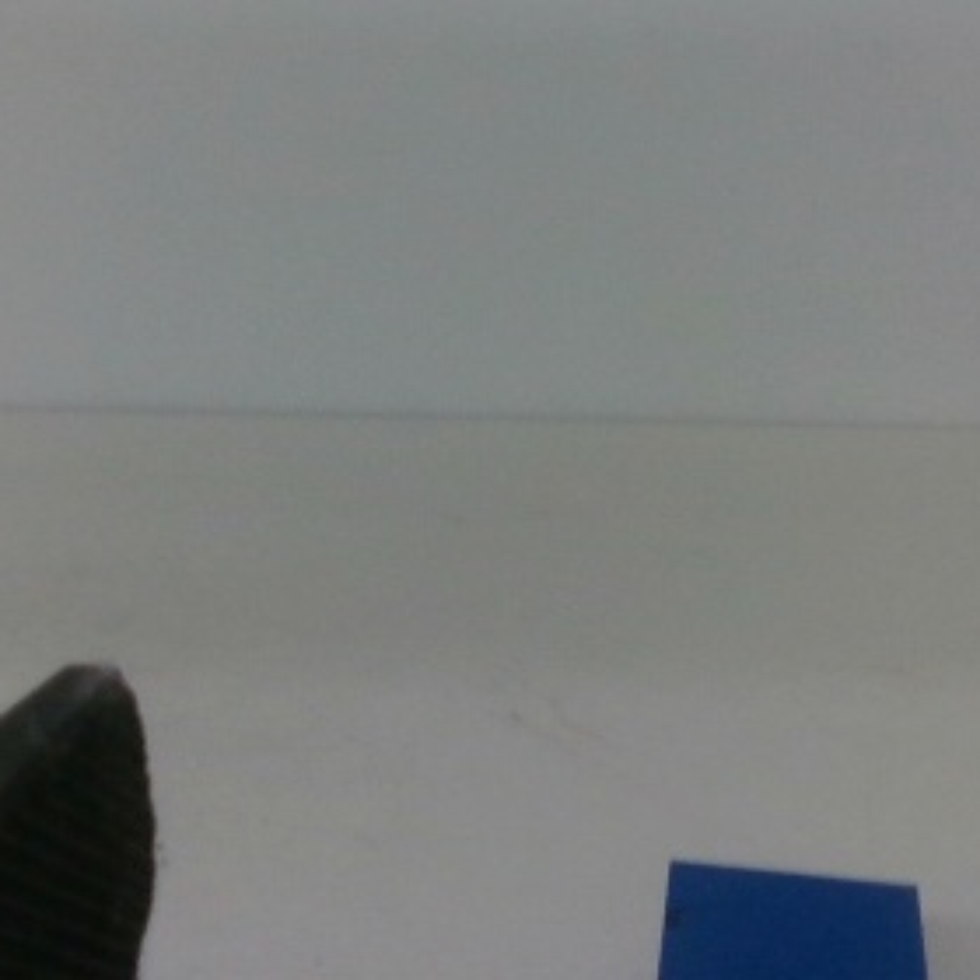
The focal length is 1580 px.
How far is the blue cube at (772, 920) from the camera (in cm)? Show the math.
Real span ≈ 5.2 cm
Endpoints: (666, 920), (918, 920)
Span in the image = 918 - 666 = 252 px
Distance = focal length × real span / span in the image = 1580 × 5.2 / 252 = 32.6 cm
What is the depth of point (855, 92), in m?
0.615
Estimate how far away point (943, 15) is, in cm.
60.4
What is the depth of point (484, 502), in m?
0.595
